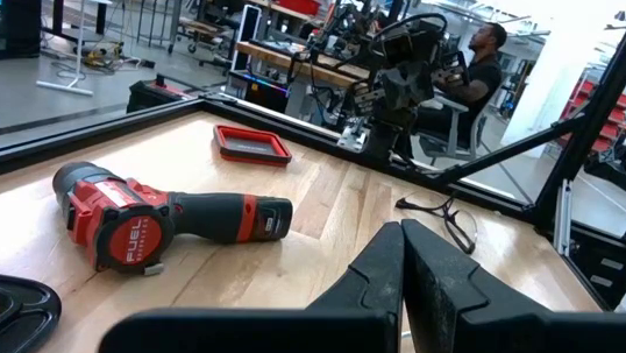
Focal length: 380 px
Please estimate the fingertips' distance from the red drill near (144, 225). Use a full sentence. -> From the end effector fingertips to the red drill near (144, 225) it is 26.4 cm.
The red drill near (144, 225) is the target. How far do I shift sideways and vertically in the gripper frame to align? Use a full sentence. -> The alignment correction needed for the red drill near (144, 225) in the tool frame is 18.6 cm to the left and 8.6 cm down.
